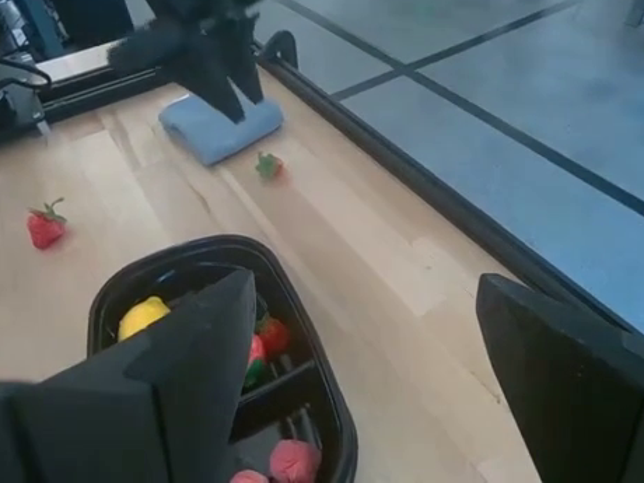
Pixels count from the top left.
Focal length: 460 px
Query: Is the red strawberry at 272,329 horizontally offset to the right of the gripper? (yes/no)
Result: no
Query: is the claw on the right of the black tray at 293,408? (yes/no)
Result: yes
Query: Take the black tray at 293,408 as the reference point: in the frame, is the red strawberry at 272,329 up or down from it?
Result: up
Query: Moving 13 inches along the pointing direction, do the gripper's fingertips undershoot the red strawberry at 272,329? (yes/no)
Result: no
